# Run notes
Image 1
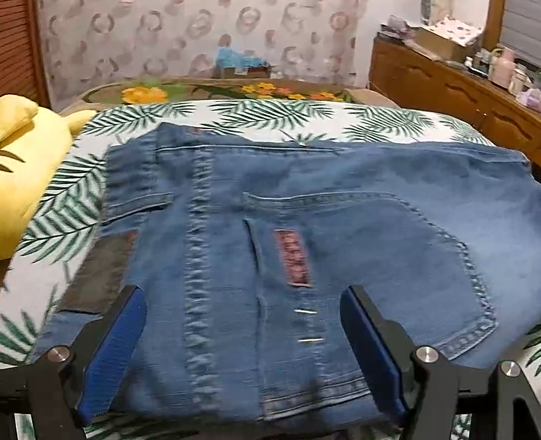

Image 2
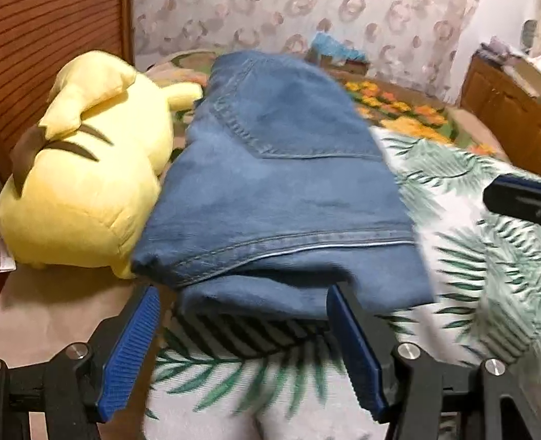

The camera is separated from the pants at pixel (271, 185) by 6.9 in.
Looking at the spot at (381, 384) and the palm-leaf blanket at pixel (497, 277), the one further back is the palm-leaf blanket at pixel (497, 277).
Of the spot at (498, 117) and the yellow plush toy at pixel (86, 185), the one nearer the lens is the yellow plush toy at pixel (86, 185).
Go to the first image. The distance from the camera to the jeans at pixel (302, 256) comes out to 7.5 in.
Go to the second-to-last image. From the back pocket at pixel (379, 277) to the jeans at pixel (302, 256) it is 1.9 in.
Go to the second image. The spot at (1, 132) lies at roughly 15.6 in from the camera.
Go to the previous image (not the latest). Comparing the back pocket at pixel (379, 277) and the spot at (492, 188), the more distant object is the spot at (492, 188).
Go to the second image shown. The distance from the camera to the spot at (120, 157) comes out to 14.7 in.
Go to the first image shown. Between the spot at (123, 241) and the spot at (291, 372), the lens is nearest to the spot at (291, 372).
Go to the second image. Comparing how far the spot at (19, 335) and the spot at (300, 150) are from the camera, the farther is the spot at (19, 335).
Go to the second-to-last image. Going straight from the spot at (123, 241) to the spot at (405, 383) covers 7.0 in.
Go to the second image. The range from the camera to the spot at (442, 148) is 13.2 in.
